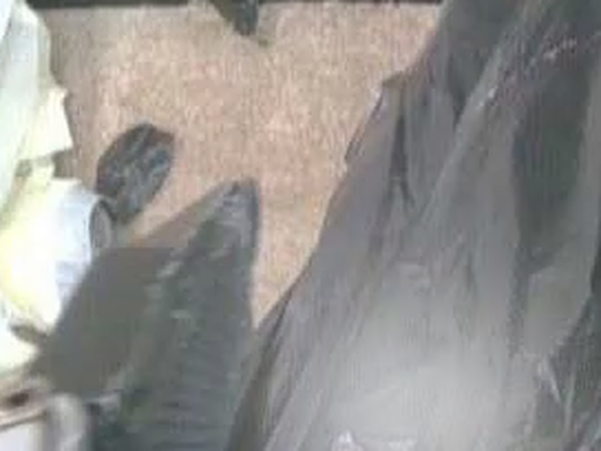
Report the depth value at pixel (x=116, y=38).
59.9 cm
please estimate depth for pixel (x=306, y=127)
51.5 cm
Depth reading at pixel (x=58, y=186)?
51.7 cm
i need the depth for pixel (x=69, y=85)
59.5 cm
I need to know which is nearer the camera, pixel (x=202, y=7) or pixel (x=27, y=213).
pixel (x=27, y=213)
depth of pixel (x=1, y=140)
51.1 cm
